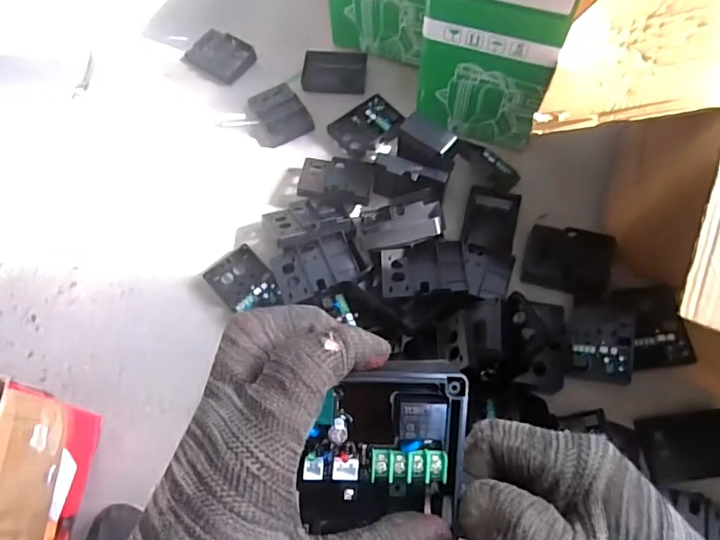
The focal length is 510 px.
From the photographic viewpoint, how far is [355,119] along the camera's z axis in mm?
925

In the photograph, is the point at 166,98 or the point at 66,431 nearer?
the point at 66,431

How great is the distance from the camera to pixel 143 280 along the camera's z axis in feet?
2.653

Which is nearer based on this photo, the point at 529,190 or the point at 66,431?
the point at 66,431

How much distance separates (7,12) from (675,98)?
4.058ft

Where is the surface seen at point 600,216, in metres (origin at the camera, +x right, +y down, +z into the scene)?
(0.398, -0.089, 0.827)

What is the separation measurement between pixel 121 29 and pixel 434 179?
741 mm

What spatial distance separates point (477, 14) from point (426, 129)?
17.3cm

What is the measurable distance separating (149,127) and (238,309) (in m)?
0.410

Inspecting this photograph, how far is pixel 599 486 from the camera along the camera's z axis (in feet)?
0.682

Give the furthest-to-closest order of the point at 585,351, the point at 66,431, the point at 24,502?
the point at 585,351 > the point at 66,431 > the point at 24,502

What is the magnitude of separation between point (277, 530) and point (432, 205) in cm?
61.7

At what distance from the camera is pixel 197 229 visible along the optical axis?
86.9 cm

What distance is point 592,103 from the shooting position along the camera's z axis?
2.047ft

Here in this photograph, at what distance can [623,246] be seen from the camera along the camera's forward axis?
0.754 meters

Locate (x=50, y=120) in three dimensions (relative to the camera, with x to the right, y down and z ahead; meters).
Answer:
(-0.565, -0.273, 0.935)

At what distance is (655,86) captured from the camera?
579mm

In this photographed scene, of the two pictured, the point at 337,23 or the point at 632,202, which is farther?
the point at 337,23

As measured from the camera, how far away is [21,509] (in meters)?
0.567

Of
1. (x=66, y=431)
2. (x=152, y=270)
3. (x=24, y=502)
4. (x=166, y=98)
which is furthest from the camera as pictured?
(x=166, y=98)

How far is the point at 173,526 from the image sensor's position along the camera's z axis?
0.564 ft

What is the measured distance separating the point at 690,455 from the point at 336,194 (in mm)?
636

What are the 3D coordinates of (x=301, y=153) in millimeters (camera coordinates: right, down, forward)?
(-104, -208, 903)
